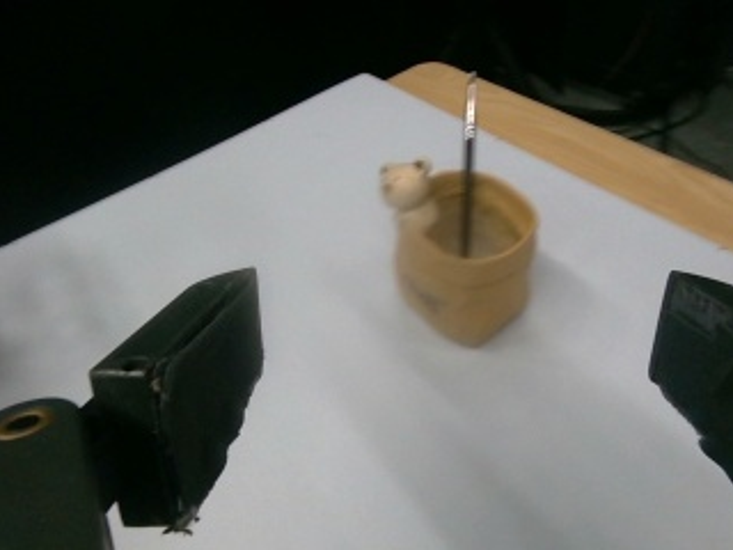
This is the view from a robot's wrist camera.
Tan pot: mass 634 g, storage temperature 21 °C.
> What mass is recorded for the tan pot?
The recorded mass is 634 g.
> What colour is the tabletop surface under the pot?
The surface is white.
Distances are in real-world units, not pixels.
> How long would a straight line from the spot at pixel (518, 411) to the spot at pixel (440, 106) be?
Roughly 35.2 centimetres in a straight line.
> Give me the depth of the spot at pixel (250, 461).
Roughly 27.2 centimetres from the viewpoint.
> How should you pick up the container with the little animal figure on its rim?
Grip its sides gently, keeping it upright.
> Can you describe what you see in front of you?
A tan pot with a small bear-like figure on its rim holds a thin dark stick with a silvery upper part, standing on a white tabletop between two dark gripper fingers.
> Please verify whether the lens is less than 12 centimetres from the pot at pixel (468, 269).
No
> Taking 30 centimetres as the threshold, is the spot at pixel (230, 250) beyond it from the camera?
Yes
